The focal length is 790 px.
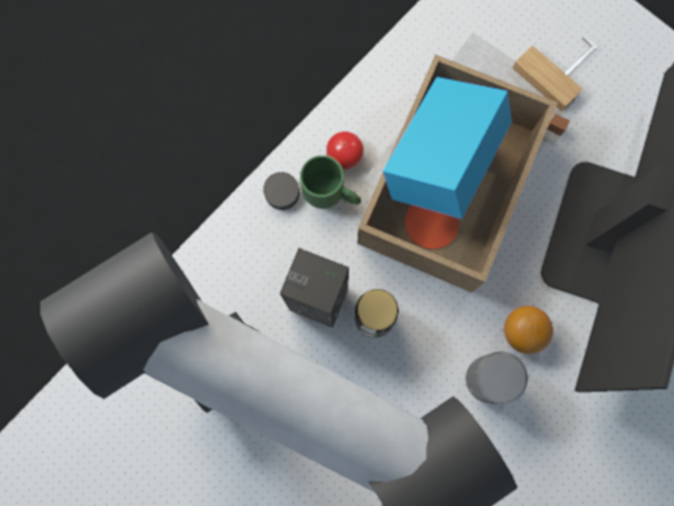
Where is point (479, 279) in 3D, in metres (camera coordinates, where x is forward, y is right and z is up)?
(1.152, 0.206, -0.038)

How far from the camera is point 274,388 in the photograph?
67.4 centimetres

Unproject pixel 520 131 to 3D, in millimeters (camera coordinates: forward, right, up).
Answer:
(1315, 304, 202)

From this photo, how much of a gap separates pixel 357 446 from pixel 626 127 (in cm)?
87.0

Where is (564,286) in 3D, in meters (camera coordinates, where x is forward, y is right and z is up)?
(1.261, 0.360, -0.054)

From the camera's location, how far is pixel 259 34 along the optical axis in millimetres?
2266

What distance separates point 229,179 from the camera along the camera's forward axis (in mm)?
2187

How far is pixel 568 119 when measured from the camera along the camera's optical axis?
4.339 ft

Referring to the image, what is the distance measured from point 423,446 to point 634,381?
35.0 centimetres

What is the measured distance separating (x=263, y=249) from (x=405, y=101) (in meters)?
0.344

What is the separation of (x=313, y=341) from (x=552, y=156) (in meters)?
0.498

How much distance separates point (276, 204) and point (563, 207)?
1.518 feet

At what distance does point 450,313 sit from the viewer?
4.149 feet

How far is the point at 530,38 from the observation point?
1.350 metres

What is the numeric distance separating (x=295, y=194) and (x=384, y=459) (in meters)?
0.652

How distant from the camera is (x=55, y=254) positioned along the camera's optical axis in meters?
2.153

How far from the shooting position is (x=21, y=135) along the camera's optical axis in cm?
221.6

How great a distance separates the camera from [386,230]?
1286 millimetres
